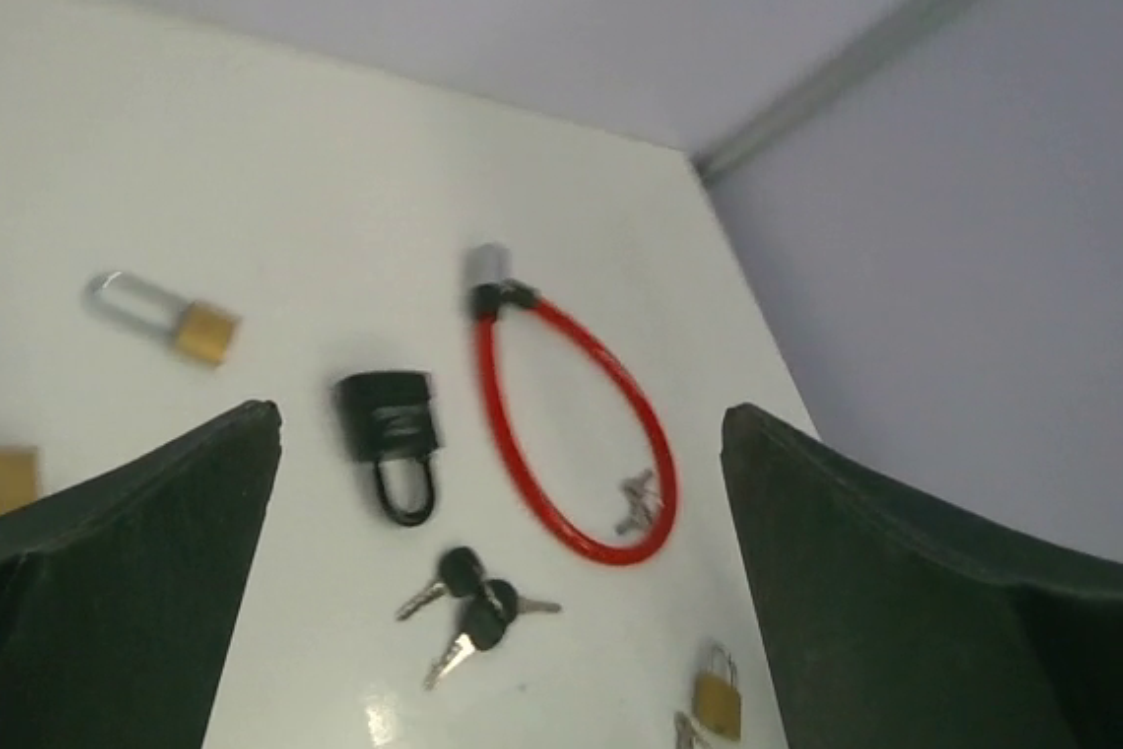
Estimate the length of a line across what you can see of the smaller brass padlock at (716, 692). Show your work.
Actual size ~ 6.1 cm
Opposite edges: (716, 643), (716, 732)
Size in the image = 732 - 643 = 89 px
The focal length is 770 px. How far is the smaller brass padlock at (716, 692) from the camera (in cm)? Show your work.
Depth = focal length * actual size / size in the image = 770 * 6.1 / 89 = 52.8 cm
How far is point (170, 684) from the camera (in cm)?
10.5
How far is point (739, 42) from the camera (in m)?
0.743
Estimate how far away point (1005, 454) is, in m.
0.729
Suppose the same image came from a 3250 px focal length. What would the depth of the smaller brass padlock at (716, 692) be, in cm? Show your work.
Depth = focal length * actual size / size in the image = 3250 * 6.1 / 89 = 222.8 cm
